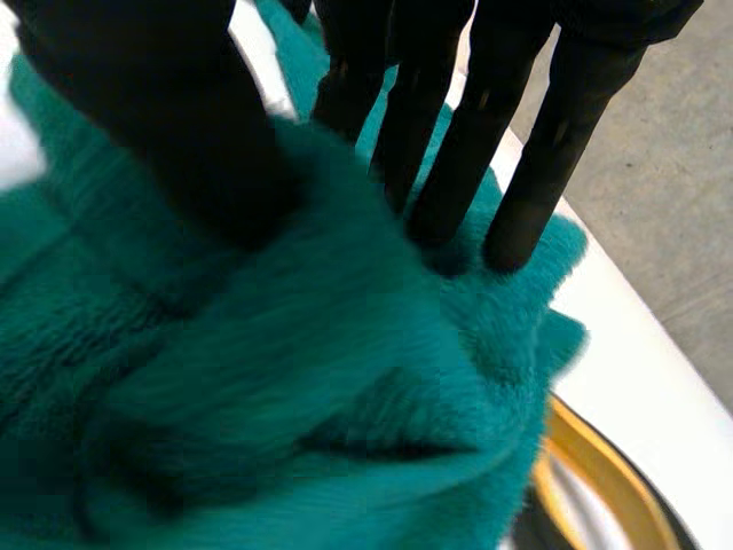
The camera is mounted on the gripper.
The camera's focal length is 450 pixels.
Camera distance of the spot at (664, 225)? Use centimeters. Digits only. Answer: 62.5
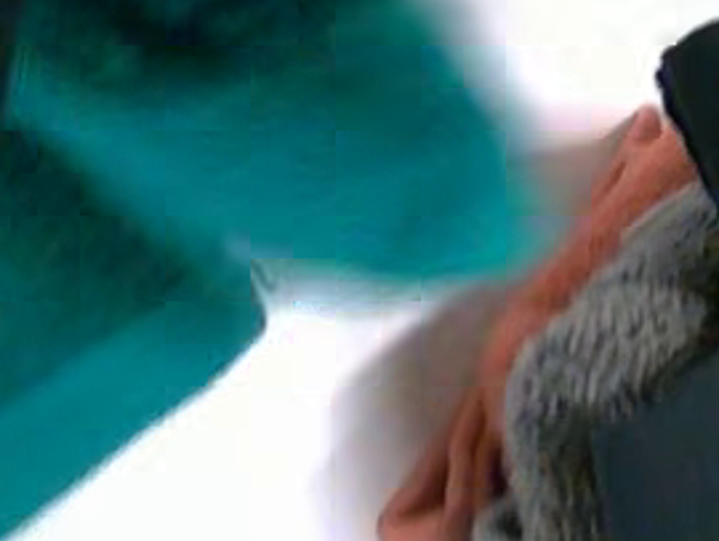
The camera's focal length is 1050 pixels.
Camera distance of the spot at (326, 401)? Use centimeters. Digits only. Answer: 21.2
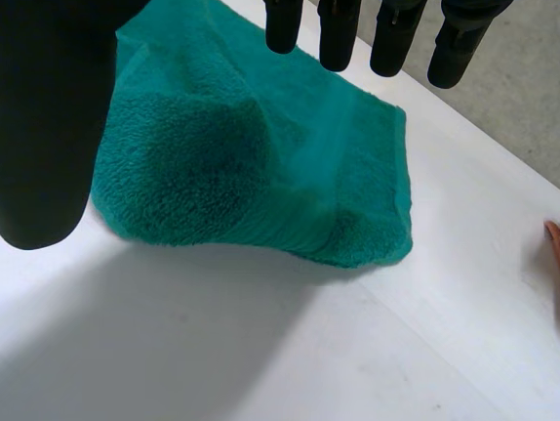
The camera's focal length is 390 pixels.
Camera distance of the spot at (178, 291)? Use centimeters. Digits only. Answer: 17.0
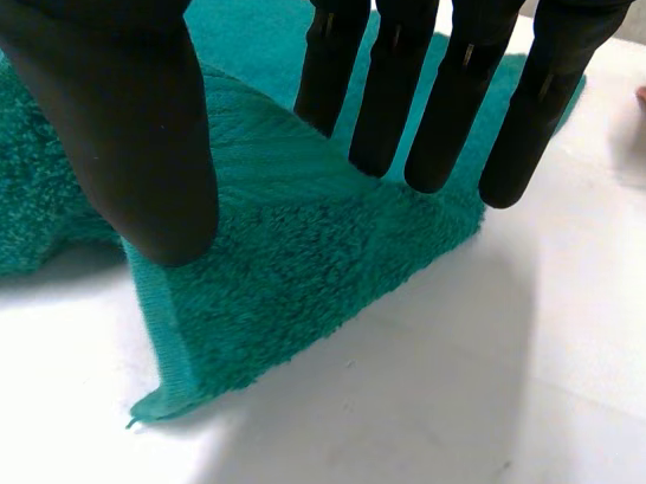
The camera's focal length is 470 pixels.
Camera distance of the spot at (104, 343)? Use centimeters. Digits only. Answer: 13.8
